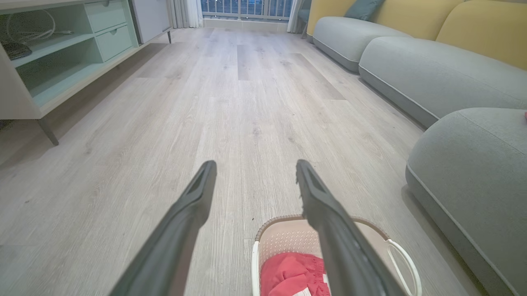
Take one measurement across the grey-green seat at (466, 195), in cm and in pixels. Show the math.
True size: about 41.7 cm
Opposite edges: (466, 109), (466, 262)
Size in pixels = 262 - 109 = 153 px
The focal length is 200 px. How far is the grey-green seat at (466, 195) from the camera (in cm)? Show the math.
Distance from the camera = focal length * true size / size in pixels = 200 * 41.7 / 153 = 54.5 cm
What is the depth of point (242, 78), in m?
1.595
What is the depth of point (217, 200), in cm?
67.5
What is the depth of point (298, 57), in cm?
222.6
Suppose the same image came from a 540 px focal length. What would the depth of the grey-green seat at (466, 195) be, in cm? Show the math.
Distance from the camera = focal length * true size / size in pixels = 540 * 41.7 / 153 = 147.2 cm
